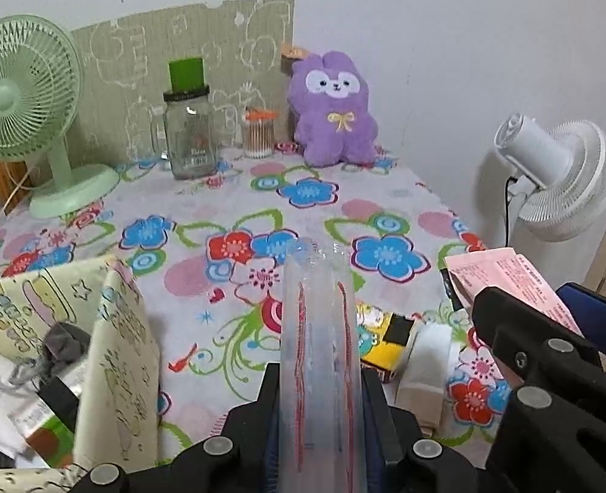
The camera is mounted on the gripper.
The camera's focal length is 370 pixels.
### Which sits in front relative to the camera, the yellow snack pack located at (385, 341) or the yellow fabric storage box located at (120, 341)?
yellow fabric storage box

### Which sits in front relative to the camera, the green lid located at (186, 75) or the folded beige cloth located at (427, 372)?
folded beige cloth

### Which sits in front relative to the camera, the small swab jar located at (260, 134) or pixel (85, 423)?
pixel (85, 423)

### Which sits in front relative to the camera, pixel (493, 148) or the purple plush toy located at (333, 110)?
purple plush toy located at (333, 110)

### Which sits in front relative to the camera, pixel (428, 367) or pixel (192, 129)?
pixel (428, 367)

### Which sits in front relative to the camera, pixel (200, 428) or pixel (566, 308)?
pixel (566, 308)

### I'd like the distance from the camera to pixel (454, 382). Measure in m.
0.249

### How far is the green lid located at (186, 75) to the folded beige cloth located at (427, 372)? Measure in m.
0.499

